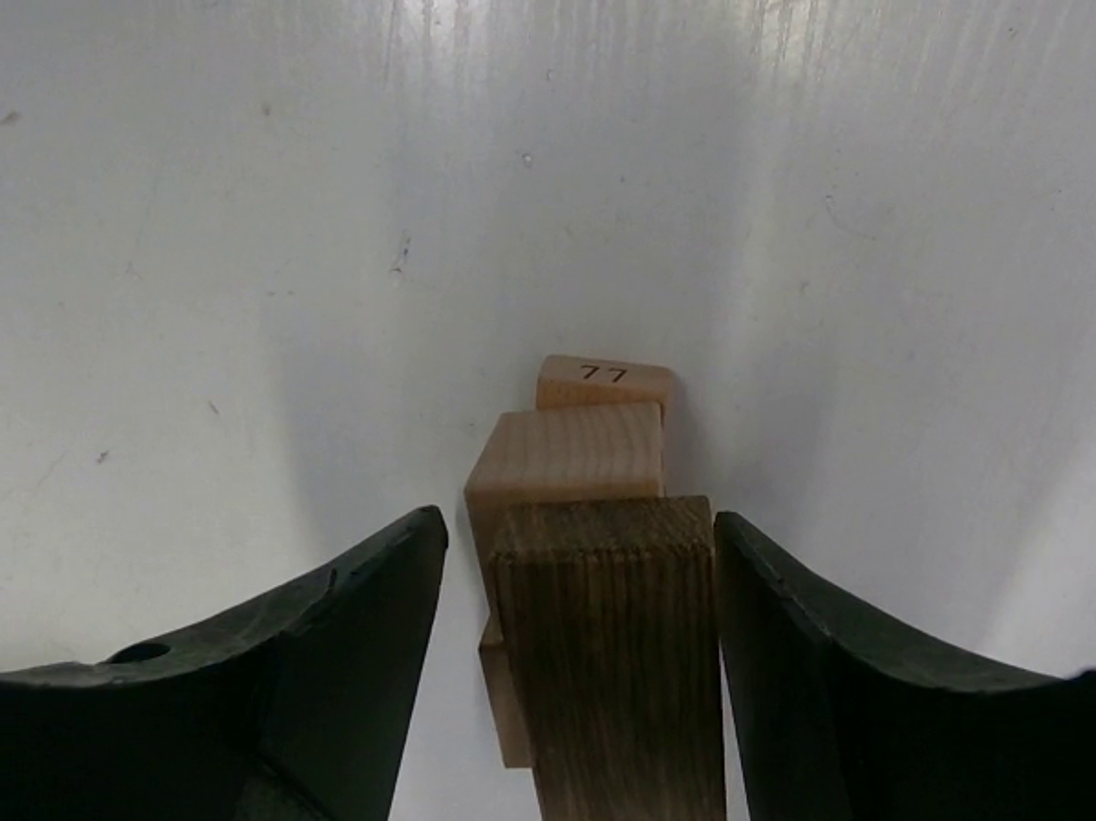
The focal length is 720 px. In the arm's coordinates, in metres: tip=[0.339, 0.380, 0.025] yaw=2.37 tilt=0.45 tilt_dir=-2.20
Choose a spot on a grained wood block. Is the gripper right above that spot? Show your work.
Grained wood block: at (608, 602)
Where the gripper would land: (574, 524)
Gap right in the picture ≈ 0.011 m
Gap up in the picture ≈ 0.019 m (measured parallel to the ground, though from here the point appears below the landing spot)
Picture right, in the arm's axes = (cos(yaw), sin(yaw)) = (cos(2.37), sin(2.37)) = (-0.717, 0.697)
Picture up, in the arm's axes = (-sin(yaw), cos(yaw)) = (-0.697, -0.717)
Move = gap right * picture right + gap up * picture up = 0.011 * (-0.717, 0.697) + 0.019 * (-0.697, -0.717) = (-0.021, -0.006) m
Target = tip + move = (0.339, 0.380) + (-0.021, -0.006) = (0.318, 0.374) m
Distance to move = sqrt((-0.021)^2 + (-0.006)^2) = 0.022 m
Lined up (within 0.02 m)? 0.022 >= 0.02, so no
